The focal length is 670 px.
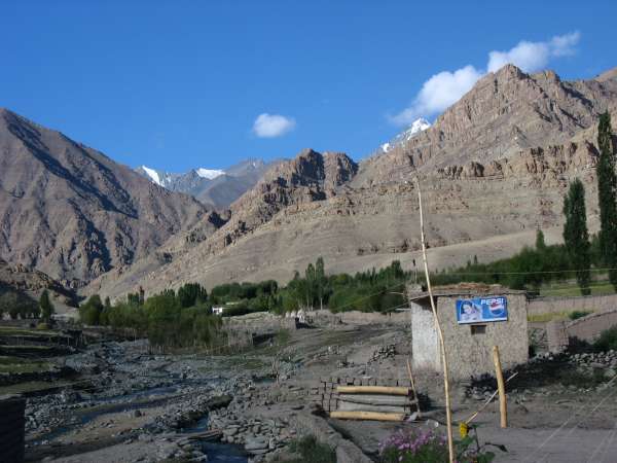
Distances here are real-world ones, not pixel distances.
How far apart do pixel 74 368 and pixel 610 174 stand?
3766 cm

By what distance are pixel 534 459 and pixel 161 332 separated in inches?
2677

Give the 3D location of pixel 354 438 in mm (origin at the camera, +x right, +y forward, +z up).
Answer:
(1047, 15266, -4742)

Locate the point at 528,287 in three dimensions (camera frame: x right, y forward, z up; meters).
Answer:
(20.64, 62.72, -5.27)

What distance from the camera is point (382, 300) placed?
7381 centimetres

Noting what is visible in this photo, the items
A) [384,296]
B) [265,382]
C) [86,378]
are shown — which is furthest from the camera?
[384,296]

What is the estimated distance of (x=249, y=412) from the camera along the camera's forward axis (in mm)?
21047

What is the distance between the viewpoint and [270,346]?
2383 inches

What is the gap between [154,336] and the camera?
7694 centimetres

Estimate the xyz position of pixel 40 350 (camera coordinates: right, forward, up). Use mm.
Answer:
(-23316, 58062, -10338)

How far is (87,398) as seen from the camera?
111 feet

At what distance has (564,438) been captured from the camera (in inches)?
550

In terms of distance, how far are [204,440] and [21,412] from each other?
9.87 meters

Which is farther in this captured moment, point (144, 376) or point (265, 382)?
point (144, 376)

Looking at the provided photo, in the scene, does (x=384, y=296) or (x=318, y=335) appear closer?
(x=318, y=335)

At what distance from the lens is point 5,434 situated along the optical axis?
30.7ft

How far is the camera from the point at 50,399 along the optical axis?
3309 cm

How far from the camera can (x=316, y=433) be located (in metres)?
15.7

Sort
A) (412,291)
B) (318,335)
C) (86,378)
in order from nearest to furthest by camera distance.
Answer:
(412,291) → (86,378) → (318,335)

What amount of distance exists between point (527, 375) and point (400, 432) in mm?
9437

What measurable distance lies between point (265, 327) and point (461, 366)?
56438 mm

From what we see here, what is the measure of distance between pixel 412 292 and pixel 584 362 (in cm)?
661

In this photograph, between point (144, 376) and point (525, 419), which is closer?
point (525, 419)
